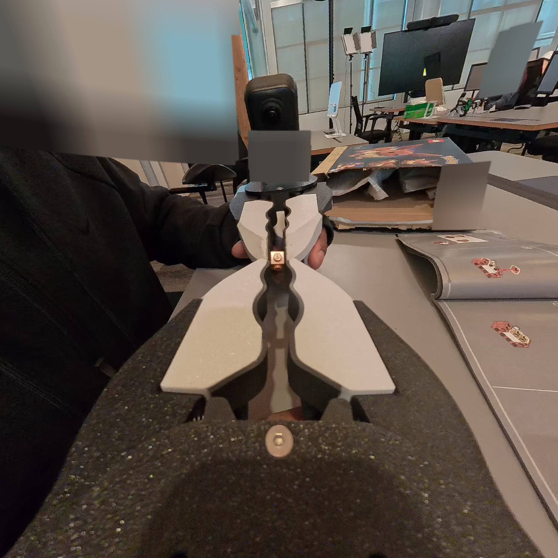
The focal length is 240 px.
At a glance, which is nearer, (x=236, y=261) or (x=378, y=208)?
(x=236, y=261)

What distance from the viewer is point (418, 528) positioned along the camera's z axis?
39 mm

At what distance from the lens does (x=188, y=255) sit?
37.0cm

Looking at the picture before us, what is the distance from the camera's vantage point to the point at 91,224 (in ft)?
0.820

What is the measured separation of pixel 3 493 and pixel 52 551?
0.171 metres

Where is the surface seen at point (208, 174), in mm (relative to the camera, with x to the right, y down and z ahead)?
(-158, -232, 522)

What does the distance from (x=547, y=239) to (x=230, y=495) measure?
0.455 m

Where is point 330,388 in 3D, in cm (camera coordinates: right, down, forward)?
(1.4, 3.0, 6.5)

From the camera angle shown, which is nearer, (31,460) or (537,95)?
(31,460)

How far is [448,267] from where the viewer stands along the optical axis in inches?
9.07

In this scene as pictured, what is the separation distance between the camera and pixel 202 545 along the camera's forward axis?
0.122 ft

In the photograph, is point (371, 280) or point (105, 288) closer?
point (105, 288)

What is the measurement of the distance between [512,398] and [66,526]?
0.777ft

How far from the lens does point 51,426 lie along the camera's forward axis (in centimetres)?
15.9

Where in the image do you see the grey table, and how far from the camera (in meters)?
[377,271], 0.303 meters

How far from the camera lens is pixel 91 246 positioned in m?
0.235

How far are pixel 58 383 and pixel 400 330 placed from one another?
28.1cm

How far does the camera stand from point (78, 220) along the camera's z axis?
0.233 metres
